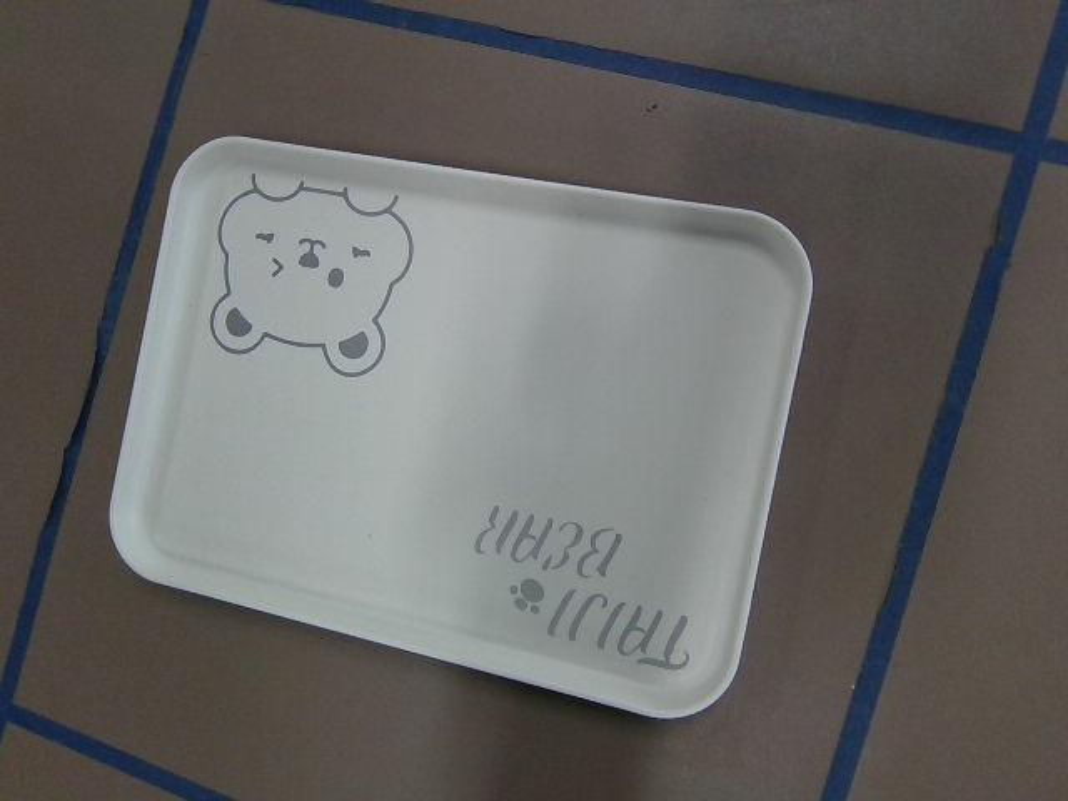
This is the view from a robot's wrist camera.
Input: The tray: how wide in cm? Use a full sentence.
Output: For the tray, the width is 30.9 cm.
Input: Work out how far the tray is from the camera's viewpoint. [cm] Use a full sentence.
Output: From the look of it, the tray is 36.3 cm from the camera.
